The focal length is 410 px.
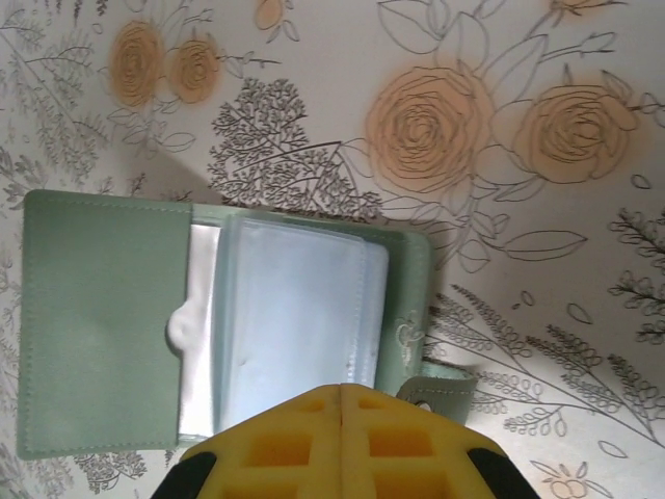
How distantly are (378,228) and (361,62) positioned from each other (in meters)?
0.056

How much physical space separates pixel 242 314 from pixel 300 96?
0.277 ft

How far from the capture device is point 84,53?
0.209m

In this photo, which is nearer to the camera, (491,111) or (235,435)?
(235,435)

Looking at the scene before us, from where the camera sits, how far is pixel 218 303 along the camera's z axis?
0.167 m

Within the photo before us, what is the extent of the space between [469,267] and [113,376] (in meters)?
0.146

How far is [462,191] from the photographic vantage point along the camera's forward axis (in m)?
0.122

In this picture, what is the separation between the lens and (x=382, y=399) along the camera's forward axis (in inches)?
3.18

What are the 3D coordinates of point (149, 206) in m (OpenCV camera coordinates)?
(-0.074, -0.017, 0.161)

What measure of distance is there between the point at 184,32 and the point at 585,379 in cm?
19.6

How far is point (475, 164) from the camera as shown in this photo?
0.120 meters

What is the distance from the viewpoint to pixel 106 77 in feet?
0.662

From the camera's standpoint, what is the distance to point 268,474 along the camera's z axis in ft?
0.190

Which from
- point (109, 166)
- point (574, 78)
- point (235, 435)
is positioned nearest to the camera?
point (235, 435)

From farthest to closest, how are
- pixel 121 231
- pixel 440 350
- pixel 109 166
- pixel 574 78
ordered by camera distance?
pixel 109 166, pixel 121 231, pixel 440 350, pixel 574 78

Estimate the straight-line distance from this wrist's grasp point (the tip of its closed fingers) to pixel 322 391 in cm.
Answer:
1.1

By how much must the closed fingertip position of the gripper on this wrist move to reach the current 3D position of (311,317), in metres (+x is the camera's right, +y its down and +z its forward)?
(-0.010, -0.012, 0.050)

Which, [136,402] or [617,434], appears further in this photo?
[136,402]

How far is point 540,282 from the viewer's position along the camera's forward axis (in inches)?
4.45

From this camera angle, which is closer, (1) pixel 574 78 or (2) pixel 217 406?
(1) pixel 574 78

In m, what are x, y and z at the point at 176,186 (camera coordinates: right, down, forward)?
(-0.072, -0.028, 0.182)

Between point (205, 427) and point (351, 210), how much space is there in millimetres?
119

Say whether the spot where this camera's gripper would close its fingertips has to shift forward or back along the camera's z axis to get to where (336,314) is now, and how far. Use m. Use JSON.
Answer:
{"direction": "forward", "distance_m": 0.045}

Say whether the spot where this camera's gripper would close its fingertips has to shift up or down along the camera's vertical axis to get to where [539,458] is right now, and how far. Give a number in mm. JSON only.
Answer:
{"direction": "down", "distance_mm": 25}

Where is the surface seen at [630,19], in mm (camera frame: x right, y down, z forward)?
(73, -57, 100)

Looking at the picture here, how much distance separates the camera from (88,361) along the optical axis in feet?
0.524

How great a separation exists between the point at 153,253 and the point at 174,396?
6.4 cm
